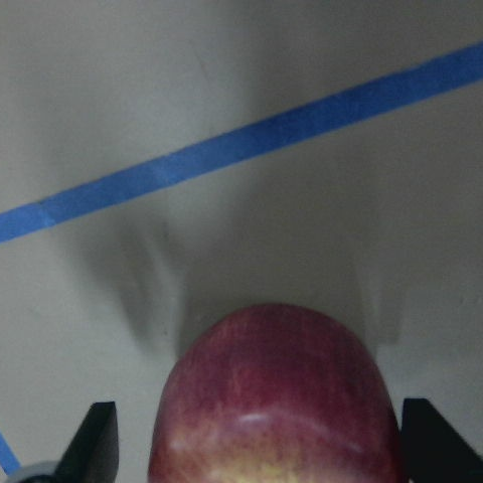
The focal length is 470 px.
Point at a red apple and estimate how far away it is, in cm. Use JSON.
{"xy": [276, 397], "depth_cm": 12.7}
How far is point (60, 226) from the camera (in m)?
0.158
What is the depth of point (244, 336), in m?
0.144
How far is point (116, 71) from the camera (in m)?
0.139
